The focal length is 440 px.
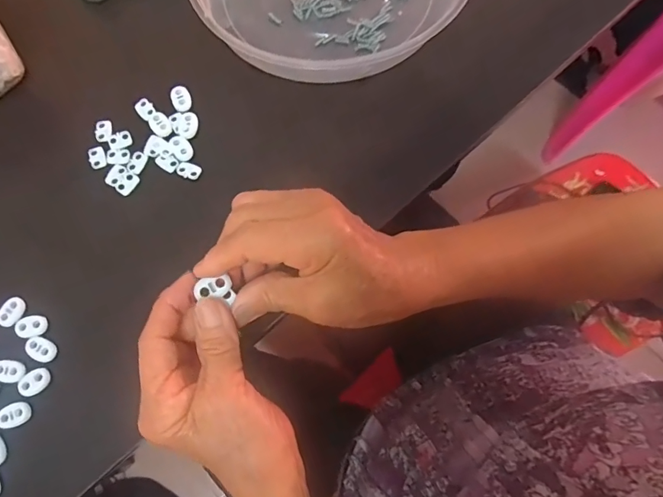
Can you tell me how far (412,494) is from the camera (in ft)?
1.02

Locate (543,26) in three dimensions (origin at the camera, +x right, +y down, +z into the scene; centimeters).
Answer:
(26.8, -28.5, 64.5)

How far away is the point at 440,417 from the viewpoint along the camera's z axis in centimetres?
34.8

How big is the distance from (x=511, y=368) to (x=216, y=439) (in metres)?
0.26

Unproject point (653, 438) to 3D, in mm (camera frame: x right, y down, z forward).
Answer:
(156, 94, 233)

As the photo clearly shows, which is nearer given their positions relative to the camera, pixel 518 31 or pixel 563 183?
pixel 518 31

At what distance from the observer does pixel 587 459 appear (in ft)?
0.76

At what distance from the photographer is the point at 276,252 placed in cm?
21.7

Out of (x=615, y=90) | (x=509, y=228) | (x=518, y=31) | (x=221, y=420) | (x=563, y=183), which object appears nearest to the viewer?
(x=221, y=420)

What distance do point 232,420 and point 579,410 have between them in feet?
0.64

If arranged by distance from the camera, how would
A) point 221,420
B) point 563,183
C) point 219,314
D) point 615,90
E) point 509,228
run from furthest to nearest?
point 615,90, point 563,183, point 509,228, point 219,314, point 221,420

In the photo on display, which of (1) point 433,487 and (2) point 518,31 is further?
(2) point 518,31

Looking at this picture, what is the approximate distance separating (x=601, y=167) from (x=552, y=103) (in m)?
0.58

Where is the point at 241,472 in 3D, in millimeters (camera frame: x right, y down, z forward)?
(-46, 114, 211)

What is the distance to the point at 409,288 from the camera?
24.0 centimetres

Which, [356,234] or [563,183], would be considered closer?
[356,234]

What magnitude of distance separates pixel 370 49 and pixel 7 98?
0.32m

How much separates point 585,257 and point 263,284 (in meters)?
0.19

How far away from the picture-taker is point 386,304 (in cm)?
23.6

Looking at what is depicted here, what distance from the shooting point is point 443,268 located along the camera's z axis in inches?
9.91

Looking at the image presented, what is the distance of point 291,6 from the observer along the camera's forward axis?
0.40m

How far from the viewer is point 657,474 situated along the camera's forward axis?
212 mm

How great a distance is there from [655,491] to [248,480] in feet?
0.60
